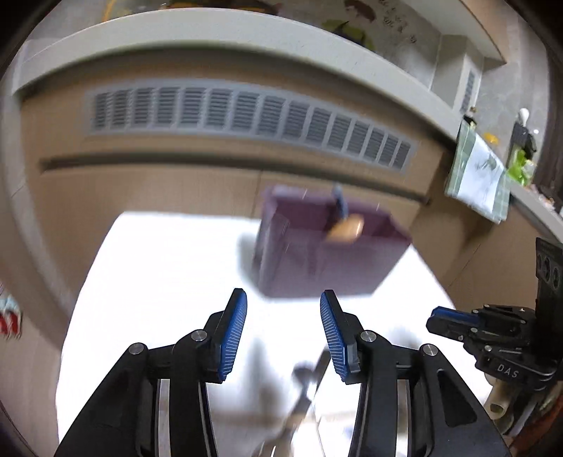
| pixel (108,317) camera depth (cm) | 16.4 |
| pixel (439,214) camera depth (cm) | 49.0 |
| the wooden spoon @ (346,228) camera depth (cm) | 23.1 |
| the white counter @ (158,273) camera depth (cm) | 23.2 |
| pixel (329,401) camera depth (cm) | 16.3 |
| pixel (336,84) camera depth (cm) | 25.4 |
